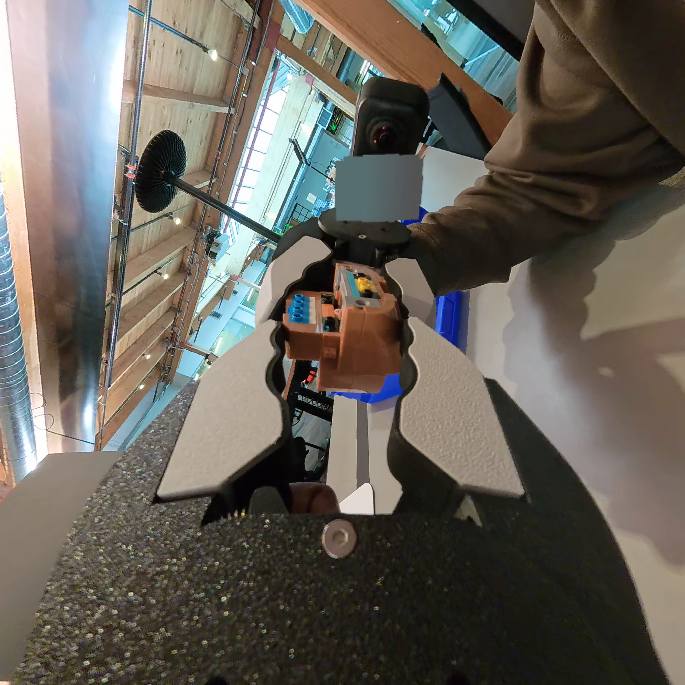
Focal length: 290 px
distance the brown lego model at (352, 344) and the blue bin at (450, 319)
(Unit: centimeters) 40.8 cm.
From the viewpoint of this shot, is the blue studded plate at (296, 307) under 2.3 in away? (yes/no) No.
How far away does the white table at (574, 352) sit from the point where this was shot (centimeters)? 31.1 cm.
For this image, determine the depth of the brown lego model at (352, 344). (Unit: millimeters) 129 mm.
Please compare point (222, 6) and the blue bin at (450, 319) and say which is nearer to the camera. The blue bin at (450, 319).
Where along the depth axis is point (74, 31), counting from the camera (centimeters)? 147.5 cm.
